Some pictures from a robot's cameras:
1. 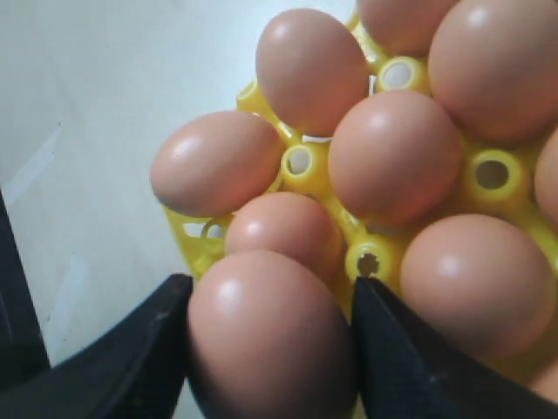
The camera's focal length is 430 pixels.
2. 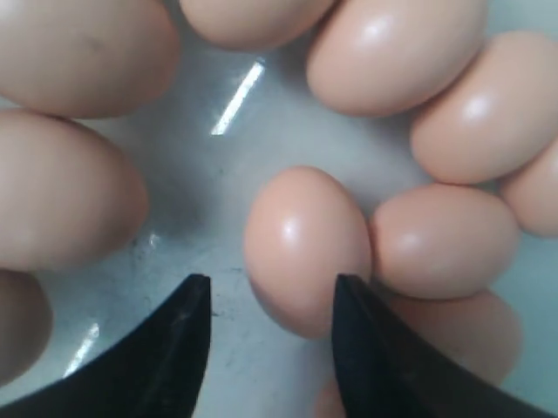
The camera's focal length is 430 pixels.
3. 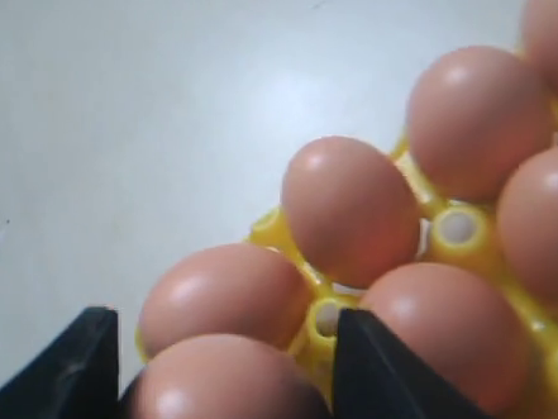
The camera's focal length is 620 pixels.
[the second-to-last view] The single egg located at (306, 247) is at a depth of 12.4 centimetres.
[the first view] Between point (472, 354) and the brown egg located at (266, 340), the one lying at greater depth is point (472, 354).
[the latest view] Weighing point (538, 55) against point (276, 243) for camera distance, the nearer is point (538, 55).
